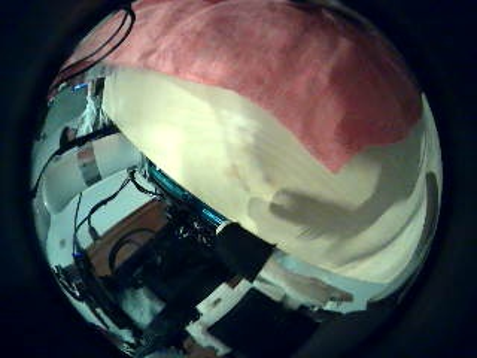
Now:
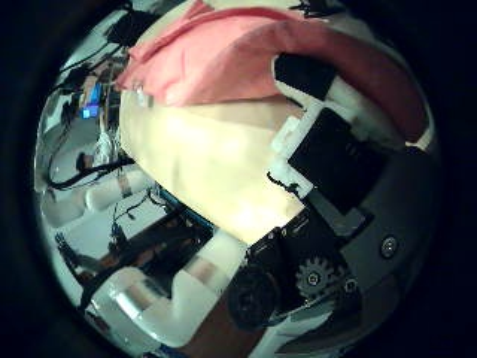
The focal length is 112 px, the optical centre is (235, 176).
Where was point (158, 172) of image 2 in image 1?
[146, 128]
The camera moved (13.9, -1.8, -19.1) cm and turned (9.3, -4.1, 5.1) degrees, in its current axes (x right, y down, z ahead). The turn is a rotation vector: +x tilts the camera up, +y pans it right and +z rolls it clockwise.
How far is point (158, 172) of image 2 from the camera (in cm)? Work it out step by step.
In image 1: (146, 128)
Lens distortion: too large to triangulate
Depth by eye ≈ 31.7 cm
